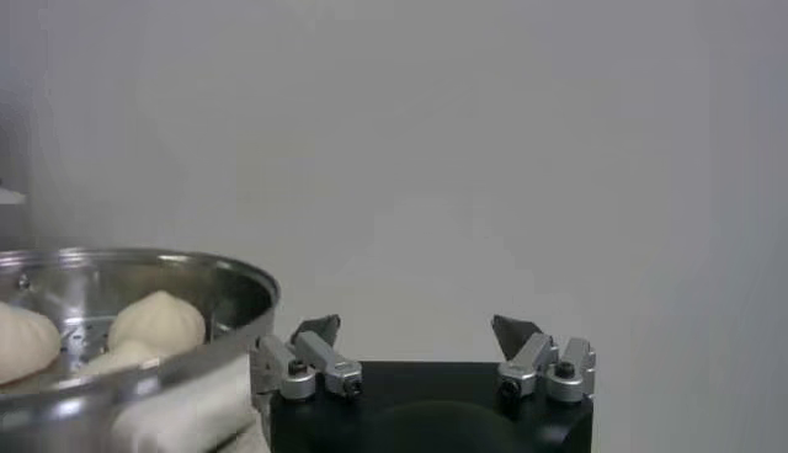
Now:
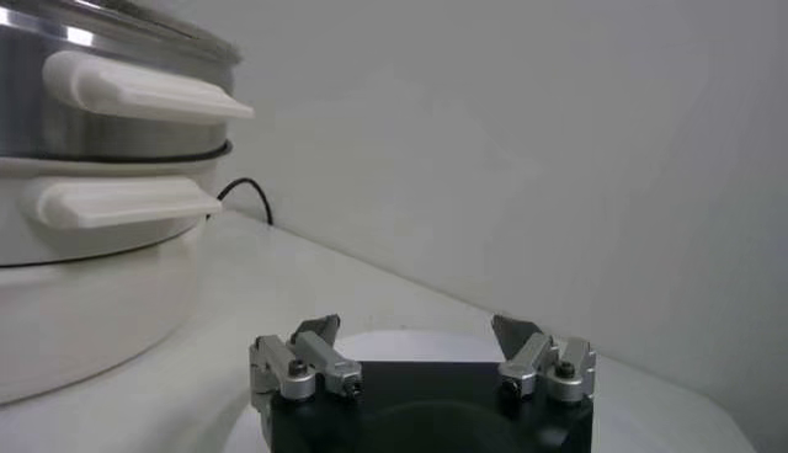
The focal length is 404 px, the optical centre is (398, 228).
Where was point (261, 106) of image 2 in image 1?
[304, 267]
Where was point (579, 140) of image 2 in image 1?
[625, 283]
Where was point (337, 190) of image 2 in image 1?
[385, 343]
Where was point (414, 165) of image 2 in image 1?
[457, 316]
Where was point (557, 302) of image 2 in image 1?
out of view
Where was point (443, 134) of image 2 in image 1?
[482, 284]
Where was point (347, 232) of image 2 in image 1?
hidden
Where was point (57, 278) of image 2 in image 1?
out of view
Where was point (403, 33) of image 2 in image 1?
[427, 192]
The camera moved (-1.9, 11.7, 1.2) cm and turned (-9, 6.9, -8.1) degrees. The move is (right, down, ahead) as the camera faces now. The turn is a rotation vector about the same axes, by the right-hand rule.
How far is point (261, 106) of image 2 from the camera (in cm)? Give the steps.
Same point in image 1: (304, 267)
Lens distortion: small
Corrected for the turn = (304, 267) rotated by (9, -6.9, 8.1) degrees = (251, 186)
Shift in y = 186 − 106 = 80 px
Pixels from centre = 186 − 228 = -42 px
Depth = (focal length × move down − pixels from centre × move ahead) ÷ shift = (404 × 11.7 − (-42) × 1.2) ÷ 80 = (4726.8 − (-50.4)) ÷ 80 = 4777.2 ÷ 80 = 59.7 cm
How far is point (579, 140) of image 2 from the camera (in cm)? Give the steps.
Same point in image 1: (625, 283)
Lens distortion: small
Corrected for the turn = (625, 283) rotated by (9, -6.9, 8.1) degrees = (557, 244)
Shift in y = 244 − 140 = 104 px
Pixels from centre = 244 − 228 = 16 px
Depth = (focal length × move down − pixels from centre × move ahead) ÷ shift = (404 × 11.7 − 16 × 1.2) ÷ 104 = (4726.8 − 19.2) ÷ 104 = 4707.6 ÷ 104 = 45.3 cm
